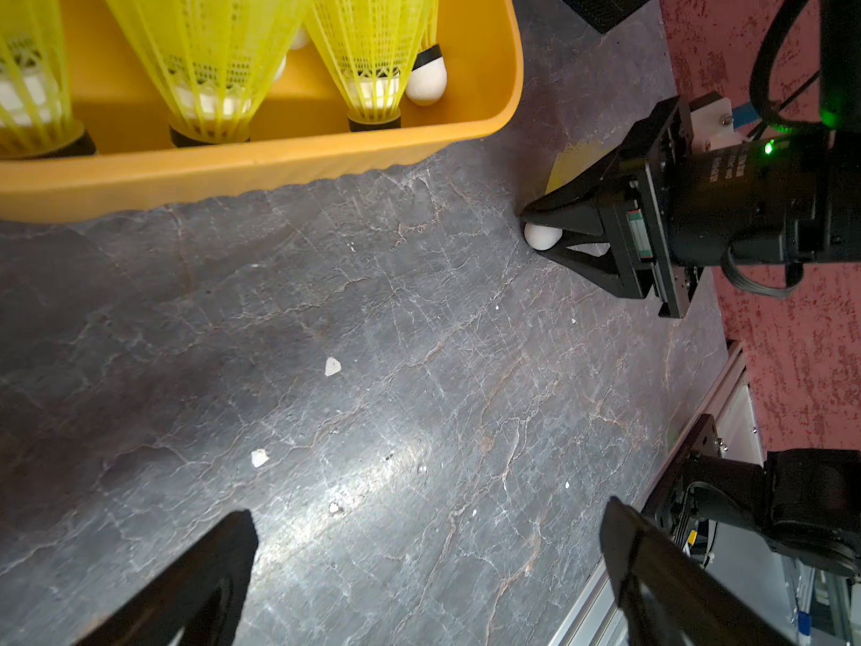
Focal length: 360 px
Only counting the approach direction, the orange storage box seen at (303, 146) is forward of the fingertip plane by 5.9 centimetres.
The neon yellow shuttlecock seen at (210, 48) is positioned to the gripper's left.
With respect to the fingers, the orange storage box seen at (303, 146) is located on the left.
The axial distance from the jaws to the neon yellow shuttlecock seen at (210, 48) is 6.1 centimetres.
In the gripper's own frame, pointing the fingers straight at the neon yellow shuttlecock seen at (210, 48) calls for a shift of 6.2 centimetres to the left and 10.6 centimetres up.
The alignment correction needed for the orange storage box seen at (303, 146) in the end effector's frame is 3.9 centimetres to the left and 8.2 centimetres up.
